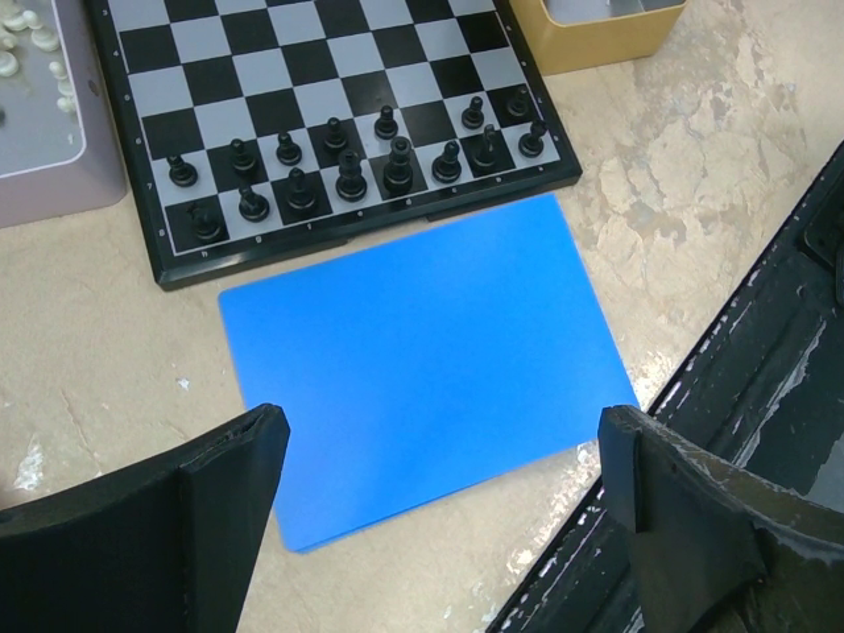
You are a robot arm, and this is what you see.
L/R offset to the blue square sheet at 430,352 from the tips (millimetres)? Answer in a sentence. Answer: The lateral move that lines the hand up with the blue square sheet at 430,352 is 22 millimetres left.
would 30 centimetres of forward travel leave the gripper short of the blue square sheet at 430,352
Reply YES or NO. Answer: NO
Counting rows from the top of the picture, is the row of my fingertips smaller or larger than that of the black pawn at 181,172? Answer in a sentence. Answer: The row number is larger for the fingertips.
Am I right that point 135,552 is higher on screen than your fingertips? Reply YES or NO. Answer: NO.
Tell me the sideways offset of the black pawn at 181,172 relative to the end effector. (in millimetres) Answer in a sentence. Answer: The left/right gap between the gripper fingers and the black pawn at 181,172 measures 169 millimetres left.
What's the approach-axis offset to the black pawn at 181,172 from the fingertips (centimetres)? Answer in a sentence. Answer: The forward offset of the black pawn at 181,172 from the gripper's fingertips along the tool axis is 21.0 centimetres.
